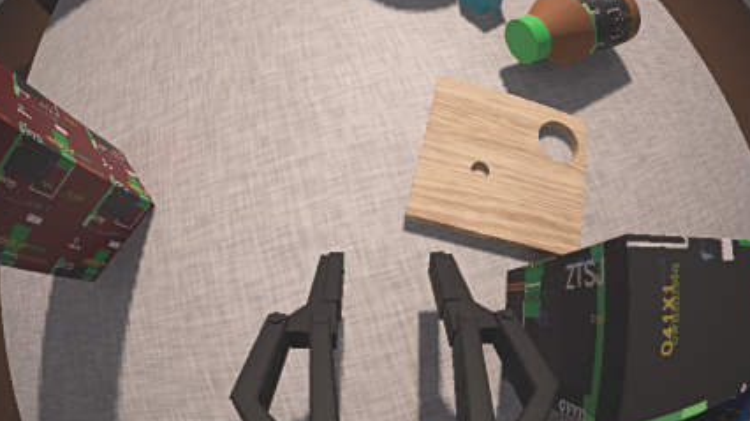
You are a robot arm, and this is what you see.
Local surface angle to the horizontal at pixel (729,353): 0°
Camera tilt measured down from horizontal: 75°
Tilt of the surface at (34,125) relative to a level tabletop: 90°
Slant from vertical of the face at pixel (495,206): 90°
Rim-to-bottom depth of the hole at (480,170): 0.4 centimetres
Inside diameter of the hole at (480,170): 1.1 centimetres
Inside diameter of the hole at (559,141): 2.9 centimetres
